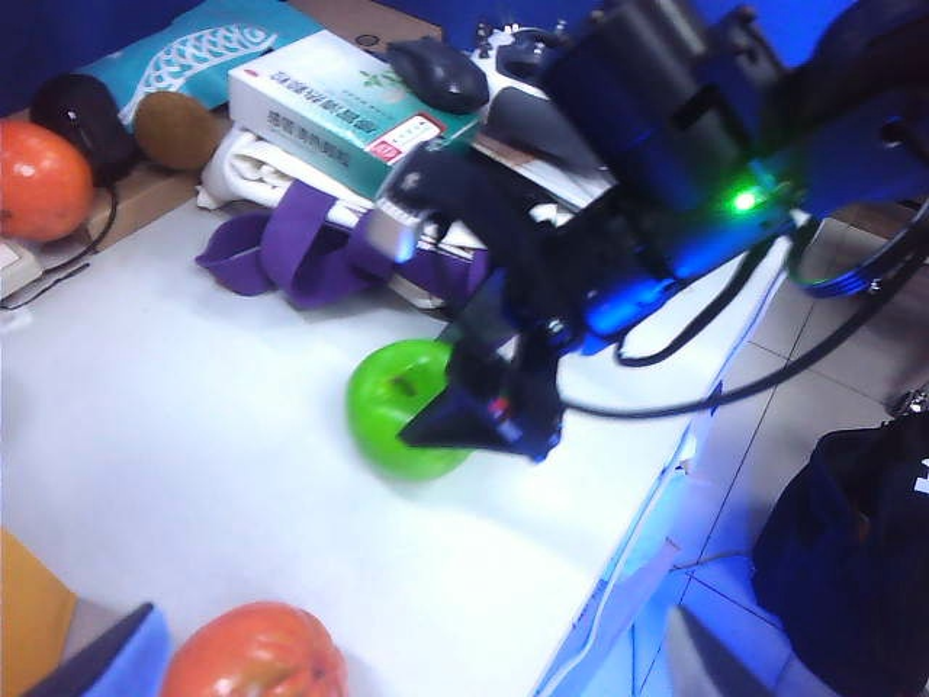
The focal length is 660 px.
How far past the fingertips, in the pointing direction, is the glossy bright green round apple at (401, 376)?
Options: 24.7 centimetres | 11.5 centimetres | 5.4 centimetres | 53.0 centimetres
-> 24.7 centimetres
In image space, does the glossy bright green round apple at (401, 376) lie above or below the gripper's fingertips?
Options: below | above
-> above
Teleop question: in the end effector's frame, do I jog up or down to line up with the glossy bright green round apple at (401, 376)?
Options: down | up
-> down
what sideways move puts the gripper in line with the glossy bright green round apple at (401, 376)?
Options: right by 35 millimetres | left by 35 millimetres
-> left by 35 millimetres
